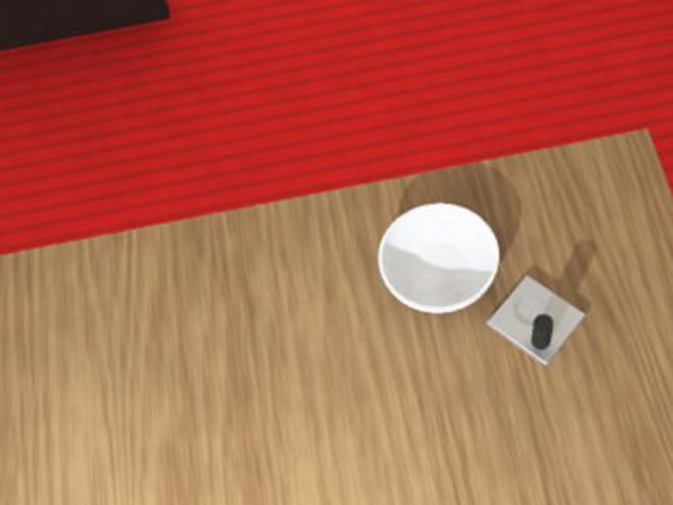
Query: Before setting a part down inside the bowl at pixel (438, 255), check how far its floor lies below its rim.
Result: 2.8 cm
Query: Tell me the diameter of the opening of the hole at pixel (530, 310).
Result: 3.4 cm
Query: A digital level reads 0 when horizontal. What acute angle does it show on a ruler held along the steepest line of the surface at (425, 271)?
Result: 0 deg
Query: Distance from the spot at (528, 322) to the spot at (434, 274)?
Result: 11.1 cm
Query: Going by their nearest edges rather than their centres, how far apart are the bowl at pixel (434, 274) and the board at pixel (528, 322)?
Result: 2.3 cm
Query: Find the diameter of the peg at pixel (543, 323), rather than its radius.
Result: 2.0 cm
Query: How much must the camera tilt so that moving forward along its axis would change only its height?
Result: 29 deg
